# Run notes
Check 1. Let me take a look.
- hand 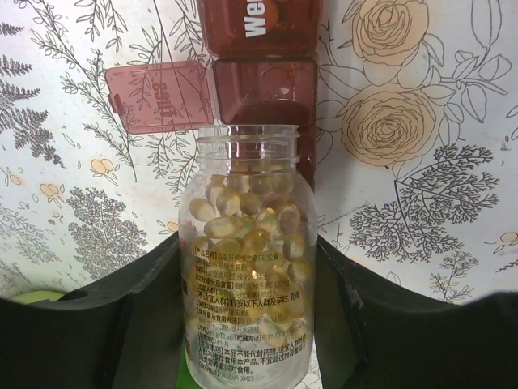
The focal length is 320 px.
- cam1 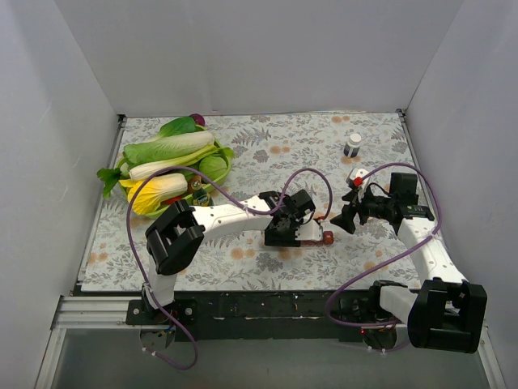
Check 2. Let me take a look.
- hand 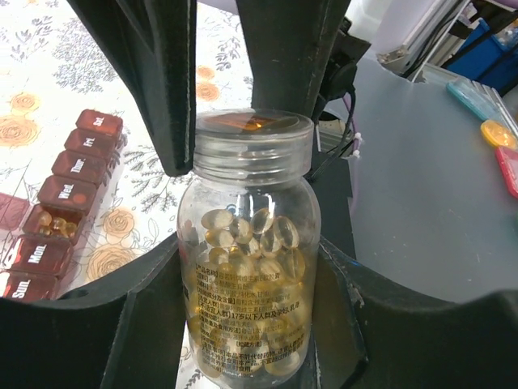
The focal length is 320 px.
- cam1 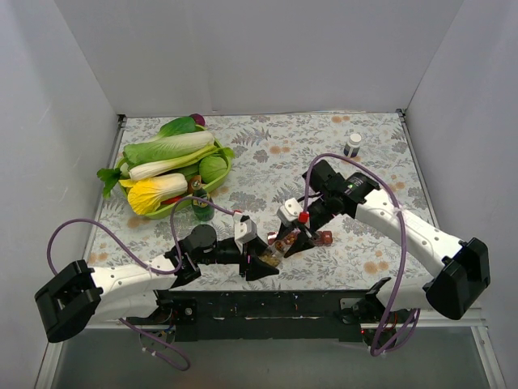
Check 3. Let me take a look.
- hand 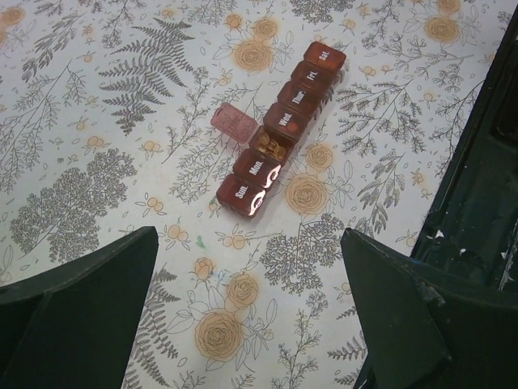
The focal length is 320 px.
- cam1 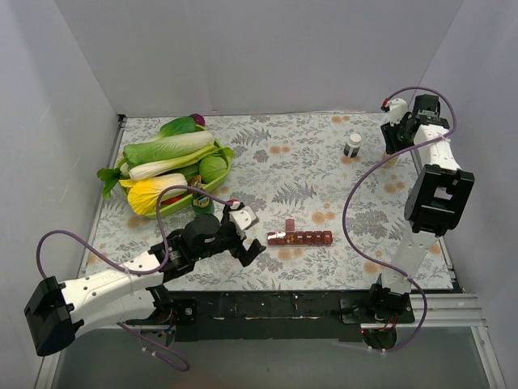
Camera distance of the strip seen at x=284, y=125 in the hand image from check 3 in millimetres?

~299 millimetres

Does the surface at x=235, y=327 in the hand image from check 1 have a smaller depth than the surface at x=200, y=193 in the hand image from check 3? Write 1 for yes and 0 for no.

1

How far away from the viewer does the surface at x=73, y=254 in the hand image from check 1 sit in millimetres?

~275 millimetres

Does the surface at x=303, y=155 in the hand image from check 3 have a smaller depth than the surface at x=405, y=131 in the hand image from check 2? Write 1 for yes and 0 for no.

1

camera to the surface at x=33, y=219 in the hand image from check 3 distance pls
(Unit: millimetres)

~300 millimetres

